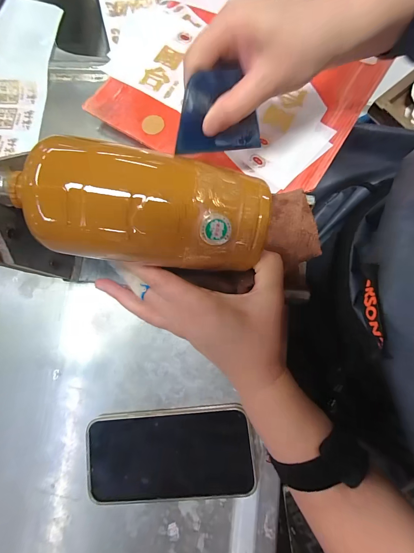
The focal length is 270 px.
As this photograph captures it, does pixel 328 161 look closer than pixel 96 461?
No

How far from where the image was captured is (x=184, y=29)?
32.6 centimetres

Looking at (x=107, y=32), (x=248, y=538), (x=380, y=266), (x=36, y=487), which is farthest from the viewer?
(x=107, y=32)

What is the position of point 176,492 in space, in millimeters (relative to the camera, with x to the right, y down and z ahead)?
(-28, 198, 250)

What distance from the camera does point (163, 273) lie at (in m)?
0.218

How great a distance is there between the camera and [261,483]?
24.7 cm

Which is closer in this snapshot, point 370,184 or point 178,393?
point 178,393

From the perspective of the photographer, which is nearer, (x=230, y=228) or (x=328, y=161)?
(x=230, y=228)

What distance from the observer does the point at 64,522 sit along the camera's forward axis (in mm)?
266

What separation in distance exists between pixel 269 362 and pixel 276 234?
0.110m

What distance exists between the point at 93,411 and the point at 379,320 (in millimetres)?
269

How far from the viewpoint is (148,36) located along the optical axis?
339 millimetres

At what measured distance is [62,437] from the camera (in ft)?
0.912

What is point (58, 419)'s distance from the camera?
281 millimetres

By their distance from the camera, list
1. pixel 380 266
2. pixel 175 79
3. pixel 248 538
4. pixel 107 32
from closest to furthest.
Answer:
pixel 380 266
pixel 248 538
pixel 175 79
pixel 107 32

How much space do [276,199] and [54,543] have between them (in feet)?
1.282

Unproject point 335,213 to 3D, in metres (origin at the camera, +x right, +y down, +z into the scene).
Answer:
(0.170, -0.082, 0.356)

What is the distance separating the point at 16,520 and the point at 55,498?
0.046 meters

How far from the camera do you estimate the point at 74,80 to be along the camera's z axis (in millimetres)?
348

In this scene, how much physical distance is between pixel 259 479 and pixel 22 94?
20.52 inches

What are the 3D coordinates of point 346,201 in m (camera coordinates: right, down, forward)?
(0.180, -0.096, 0.347)

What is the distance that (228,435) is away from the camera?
247 millimetres

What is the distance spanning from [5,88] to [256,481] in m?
0.540
